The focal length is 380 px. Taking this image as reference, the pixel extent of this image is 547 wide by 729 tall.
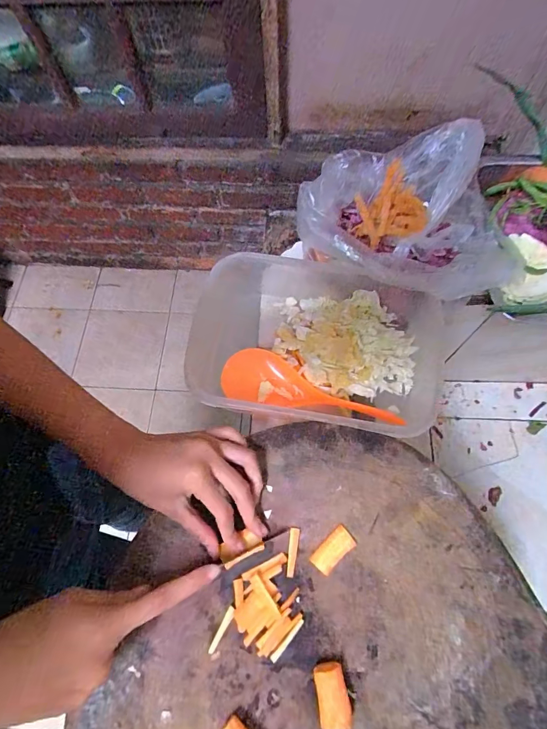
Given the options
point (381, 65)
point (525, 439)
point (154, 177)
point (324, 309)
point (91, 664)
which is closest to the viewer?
point (91, 664)

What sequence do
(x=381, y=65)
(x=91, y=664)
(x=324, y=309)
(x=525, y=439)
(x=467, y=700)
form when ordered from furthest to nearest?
(x=381, y=65), (x=525, y=439), (x=324, y=309), (x=467, y=700), (x=91, y=664)

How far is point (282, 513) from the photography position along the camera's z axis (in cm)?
32.9

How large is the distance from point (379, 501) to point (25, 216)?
1316 mm

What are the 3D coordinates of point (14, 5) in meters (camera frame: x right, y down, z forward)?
(-0.499, -0.692, 0.733)

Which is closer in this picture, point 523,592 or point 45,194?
point 523,592

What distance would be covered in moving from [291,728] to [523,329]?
52.6cm

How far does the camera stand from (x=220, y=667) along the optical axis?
0.29m

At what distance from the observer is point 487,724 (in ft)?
0.89

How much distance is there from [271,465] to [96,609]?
0.16 metres

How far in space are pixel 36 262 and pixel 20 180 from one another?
0.39 m

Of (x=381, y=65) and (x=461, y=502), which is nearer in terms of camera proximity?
(x=461, y=502)

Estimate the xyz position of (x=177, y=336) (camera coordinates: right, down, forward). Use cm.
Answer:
(-33.3, -9.8, 131.8)

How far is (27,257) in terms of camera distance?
1342mm

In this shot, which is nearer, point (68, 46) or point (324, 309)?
point (324, 309)

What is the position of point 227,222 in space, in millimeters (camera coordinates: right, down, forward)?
(-141, -440, 1178)

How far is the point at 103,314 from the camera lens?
4.457 feet

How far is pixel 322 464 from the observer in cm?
34.3

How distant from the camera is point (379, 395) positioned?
0.42 meters

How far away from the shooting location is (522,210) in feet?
1.47

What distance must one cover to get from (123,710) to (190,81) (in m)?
1.07

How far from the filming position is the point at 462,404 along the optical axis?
2.288 ft

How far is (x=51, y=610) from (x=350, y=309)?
1.196ft
